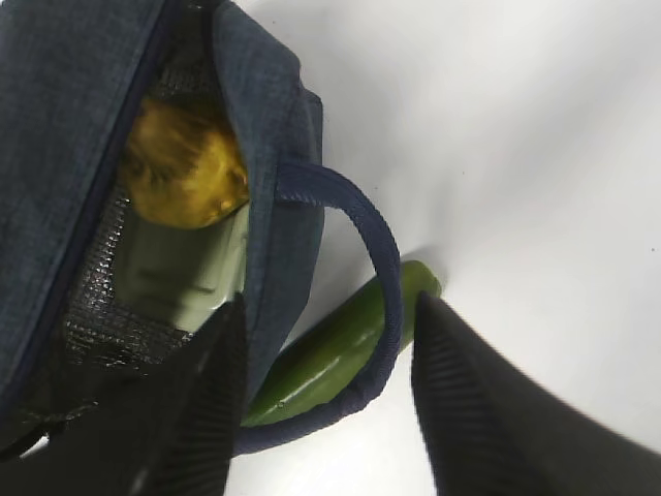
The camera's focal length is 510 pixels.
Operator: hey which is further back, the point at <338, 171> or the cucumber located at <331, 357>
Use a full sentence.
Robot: For the point at <338, 171> versus the cucumber located at <331, 357>, the deeper object is the point at <338, 171>.
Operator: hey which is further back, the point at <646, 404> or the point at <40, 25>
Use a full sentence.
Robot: For the point at <646, 404> versus the point at <40, 25>, the deeper object is the point at <646, 404>.
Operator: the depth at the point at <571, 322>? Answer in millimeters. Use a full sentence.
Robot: From the lens, the point at <571, 322> is about 318 mm away.
